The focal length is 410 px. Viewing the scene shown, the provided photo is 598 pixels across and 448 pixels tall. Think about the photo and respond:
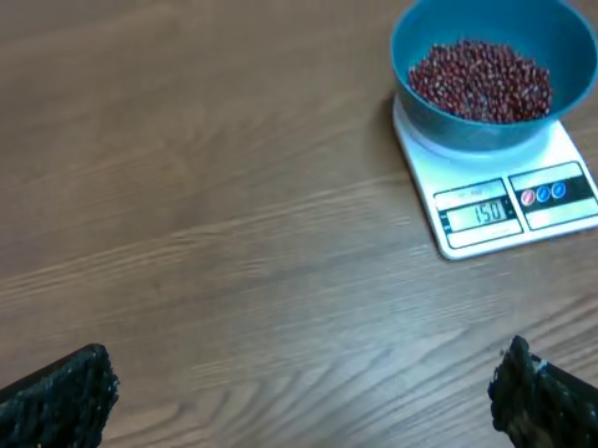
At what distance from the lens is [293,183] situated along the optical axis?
418 millimetres

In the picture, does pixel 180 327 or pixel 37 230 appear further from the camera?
pixel 37 230

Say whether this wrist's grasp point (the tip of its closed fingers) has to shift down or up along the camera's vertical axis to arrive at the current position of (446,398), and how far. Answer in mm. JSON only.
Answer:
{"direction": "down", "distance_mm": 106}

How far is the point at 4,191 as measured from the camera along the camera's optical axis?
1.511ft

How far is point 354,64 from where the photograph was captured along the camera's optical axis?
47.7cm

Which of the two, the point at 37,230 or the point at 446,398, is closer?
the point at 446,398

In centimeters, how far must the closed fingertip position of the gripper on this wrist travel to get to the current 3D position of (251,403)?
27.0

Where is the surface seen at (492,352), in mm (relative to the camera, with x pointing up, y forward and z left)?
(-107, 328, -160)

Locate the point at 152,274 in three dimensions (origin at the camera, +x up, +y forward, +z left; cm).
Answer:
(-4.9, 39.5, 14.1)

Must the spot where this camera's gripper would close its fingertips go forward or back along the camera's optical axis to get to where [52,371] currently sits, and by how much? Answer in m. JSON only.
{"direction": "back", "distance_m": 0.018}

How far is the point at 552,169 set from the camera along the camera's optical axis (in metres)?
0.367

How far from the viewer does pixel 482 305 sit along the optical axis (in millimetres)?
344

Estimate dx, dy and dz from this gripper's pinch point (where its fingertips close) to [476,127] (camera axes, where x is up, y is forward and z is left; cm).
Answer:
(10.8, 21.0, -13.4)

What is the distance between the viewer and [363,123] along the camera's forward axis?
440mm

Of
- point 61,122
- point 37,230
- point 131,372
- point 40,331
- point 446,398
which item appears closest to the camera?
point 446,398

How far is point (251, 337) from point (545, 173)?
308 mm

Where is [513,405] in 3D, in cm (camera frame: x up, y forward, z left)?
(-4.1, 8.9, -4.8)

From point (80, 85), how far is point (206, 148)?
0.685ft

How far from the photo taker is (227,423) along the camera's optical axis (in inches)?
13.04

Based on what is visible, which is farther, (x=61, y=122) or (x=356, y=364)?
(x=61, y=122)

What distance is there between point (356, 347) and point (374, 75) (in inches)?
12.08

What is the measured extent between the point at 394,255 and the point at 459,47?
0.720 ft

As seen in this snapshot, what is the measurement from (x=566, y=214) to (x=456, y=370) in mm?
172

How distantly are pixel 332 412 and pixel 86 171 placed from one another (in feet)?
1.193

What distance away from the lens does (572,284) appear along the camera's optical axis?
342 mm

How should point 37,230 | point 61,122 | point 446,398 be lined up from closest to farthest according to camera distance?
point 446,398 → point 37,230 → point 61,122

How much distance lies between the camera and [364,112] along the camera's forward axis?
0.445 metres
